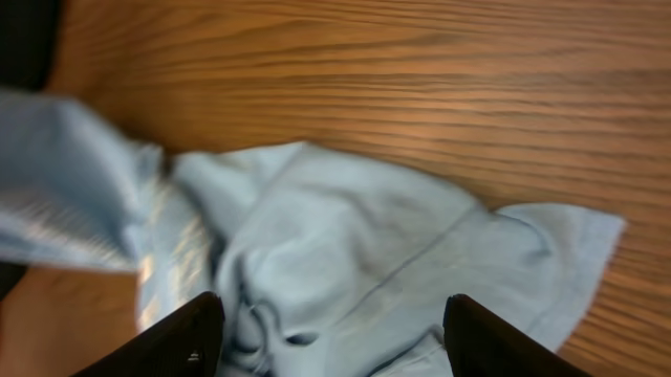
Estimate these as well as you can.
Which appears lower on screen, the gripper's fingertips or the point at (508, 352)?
The point at (508, 352)
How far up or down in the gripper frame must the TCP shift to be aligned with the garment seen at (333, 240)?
0.068 metres down
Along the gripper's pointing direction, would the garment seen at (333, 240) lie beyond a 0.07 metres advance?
Yes
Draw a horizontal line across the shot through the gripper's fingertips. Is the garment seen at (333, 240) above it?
Yes
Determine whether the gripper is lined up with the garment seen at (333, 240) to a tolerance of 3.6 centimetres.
No
